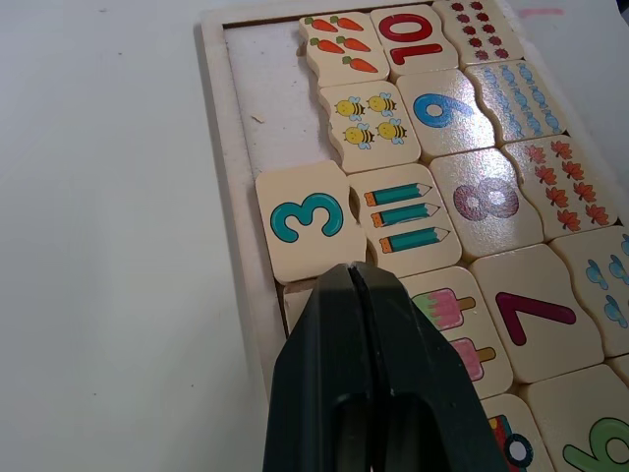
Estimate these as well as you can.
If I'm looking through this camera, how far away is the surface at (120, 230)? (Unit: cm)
11.8cm
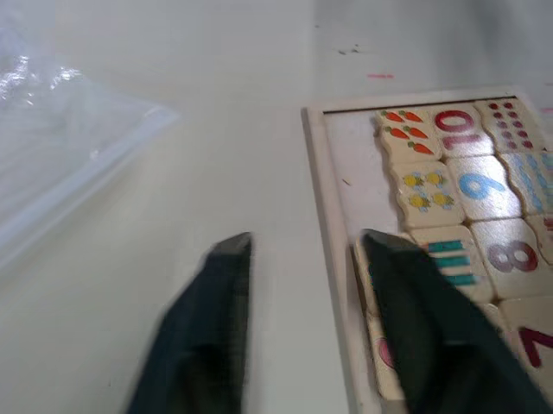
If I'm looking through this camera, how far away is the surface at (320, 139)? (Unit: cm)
18.8cm
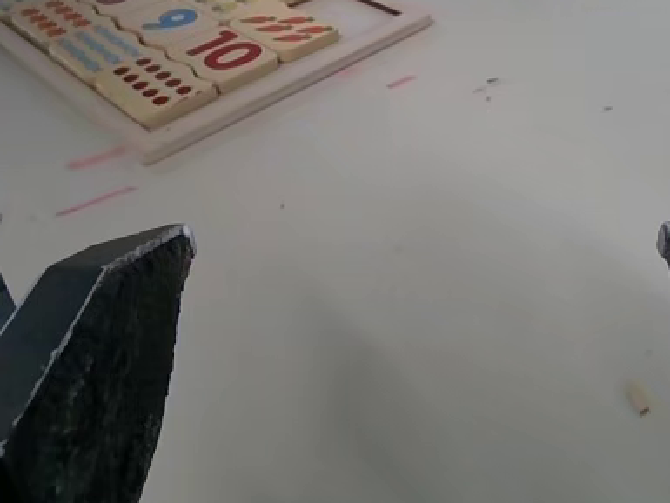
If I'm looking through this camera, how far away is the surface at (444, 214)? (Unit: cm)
18.2cm
